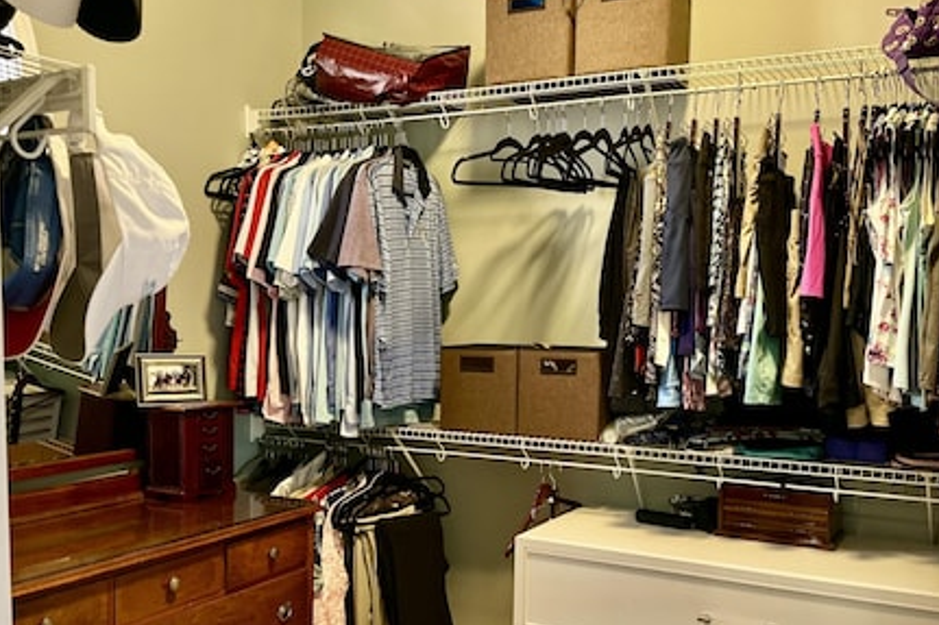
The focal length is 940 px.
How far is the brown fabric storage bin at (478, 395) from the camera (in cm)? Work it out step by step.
Endpoints: (478, 345), (478, 432)
Actual size ~ 26.3 cm
Apparent size = 432 - 345 = 87 px
Depth = focal length * actual size / apparent size = 940 * 26.3 / 87 = 284.2 cm
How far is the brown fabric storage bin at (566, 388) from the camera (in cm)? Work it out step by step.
Endpoints: (560, 347), (560, 439)
Actual size ~ 26.5 cm
Apparent size = 439 - 347 = 92 px
Depth = focal length * actual size / apparent size = 940 * 26.5 / 92 = 270.8 cm
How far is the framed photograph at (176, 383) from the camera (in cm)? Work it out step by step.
Endpoints: (135, 379), (207, 379)
Actual size ~ 21.1 cm
Apparent size = 207 - 135 = 72 px
Depth = focal length * actual size / apparent size = 940 * 21.1 / 72 = 275.5 cm
